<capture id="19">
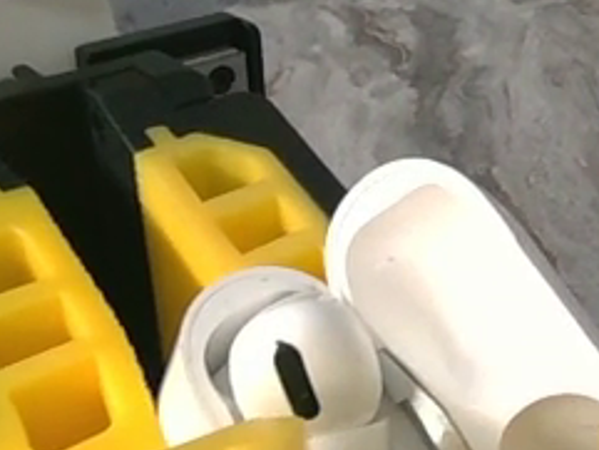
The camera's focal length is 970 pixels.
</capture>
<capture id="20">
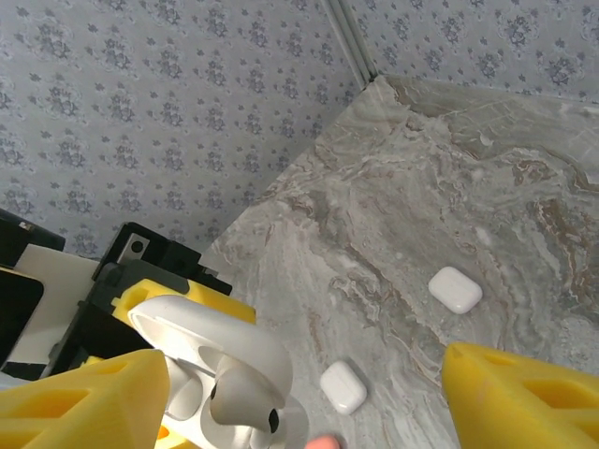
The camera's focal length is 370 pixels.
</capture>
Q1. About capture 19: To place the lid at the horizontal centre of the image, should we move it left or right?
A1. Left.

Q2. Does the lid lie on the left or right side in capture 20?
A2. Left.

